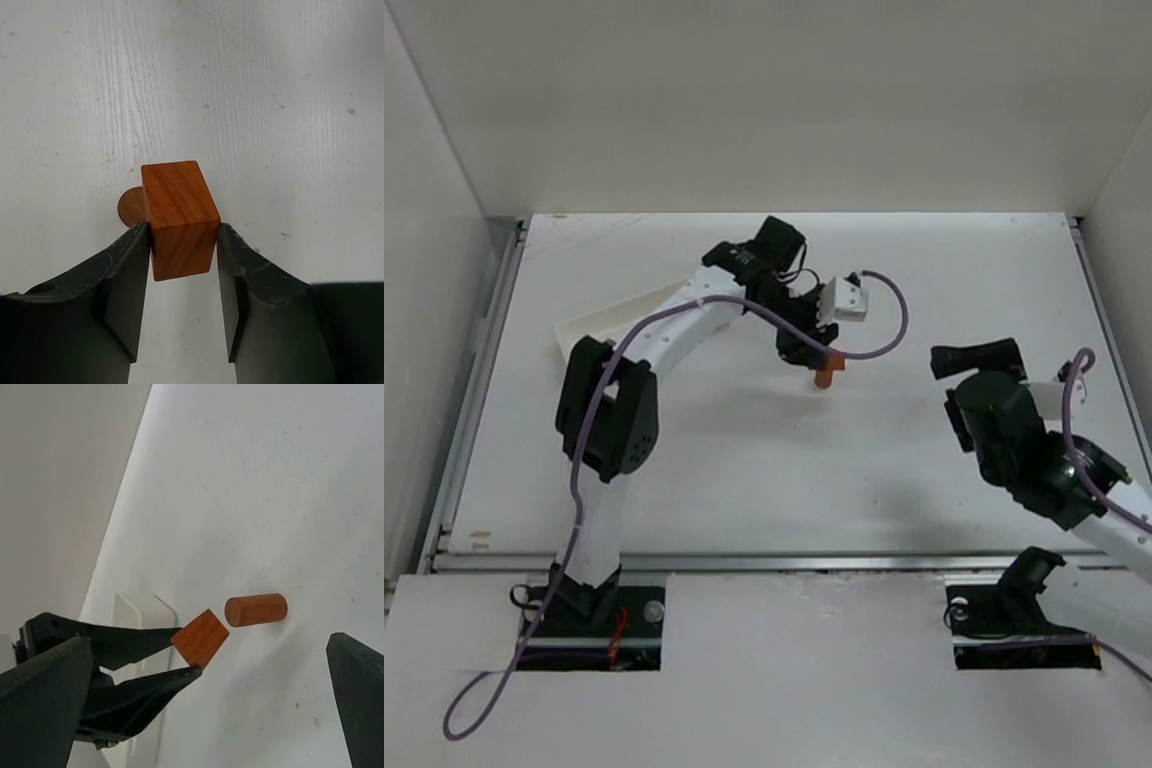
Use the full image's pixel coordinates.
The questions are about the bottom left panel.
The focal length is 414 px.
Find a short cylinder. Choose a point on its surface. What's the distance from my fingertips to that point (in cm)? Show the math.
Where the fingertips would meet: pixel (208, 644), depth: about 14.9 cm
Short cylinder: pixel (256, 610), depth: about 39.2 cm
Ahead = object depth - fingertip depth = 39.2 - 14.9 = 24.3 cm
Right of the fingertips: about 3.6 cm
Down from the fingertips: about -0.2 cm
Distance = sqrt(ahead^2 + right^2 + down^2) = sqrt(24.3^2 + 3.6^2 + (-0.2)^2) = 24.6 cm
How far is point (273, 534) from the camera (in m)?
0.42
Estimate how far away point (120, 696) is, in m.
0.29
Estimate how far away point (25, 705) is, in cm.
10.0
